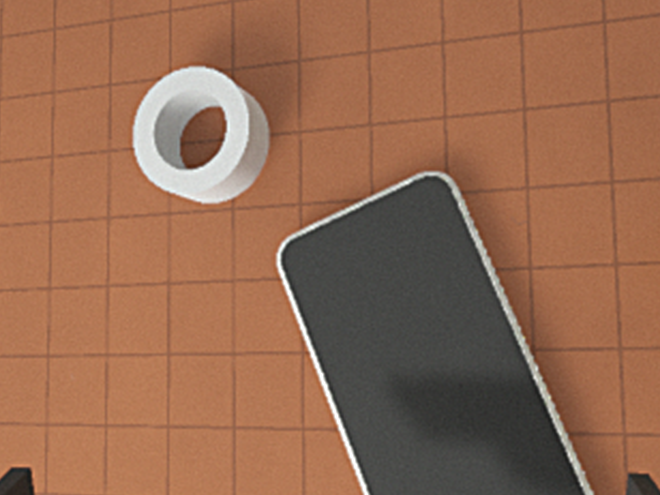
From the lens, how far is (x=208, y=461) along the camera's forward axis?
270mm

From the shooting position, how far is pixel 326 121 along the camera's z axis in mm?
271

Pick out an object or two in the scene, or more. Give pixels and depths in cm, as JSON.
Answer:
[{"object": "phone", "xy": [444, 410], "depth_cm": 23.4}]

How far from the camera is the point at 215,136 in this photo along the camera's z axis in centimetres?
28.6

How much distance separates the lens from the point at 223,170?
26.2 cm

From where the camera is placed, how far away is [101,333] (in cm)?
29.3

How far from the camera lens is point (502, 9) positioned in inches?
9.97

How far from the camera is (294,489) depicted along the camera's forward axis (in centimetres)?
25.7
